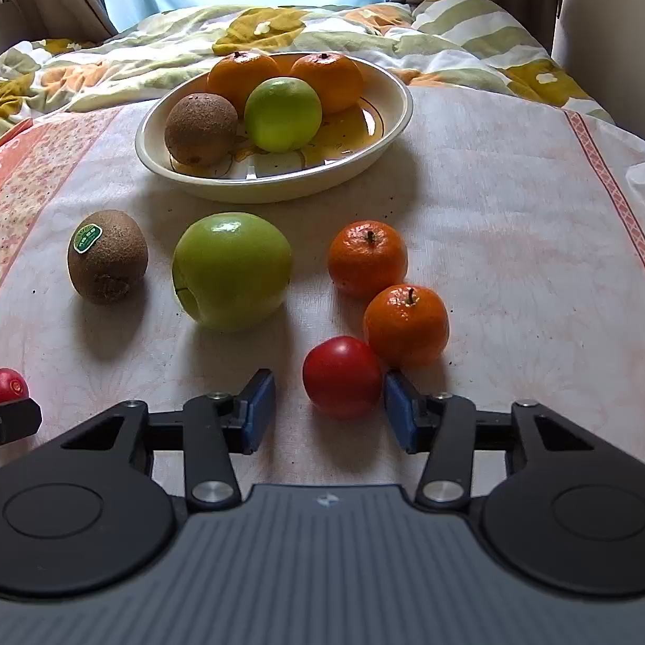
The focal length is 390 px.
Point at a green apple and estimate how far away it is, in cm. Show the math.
Location: (231, 262)
Endpoints: (231, 212), (231, 330)
Size in pixels = 330 - 212 = 118 px
Real size ≈ 5.1 cm
Depth = focal length × real size / size in pixels = 390 × 5.1 / 118 = 16.9 cm
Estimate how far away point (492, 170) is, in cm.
25.2
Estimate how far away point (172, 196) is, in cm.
25.2
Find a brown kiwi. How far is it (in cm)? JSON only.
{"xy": [106, 264], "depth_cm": 17.7}
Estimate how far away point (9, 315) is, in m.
0.20
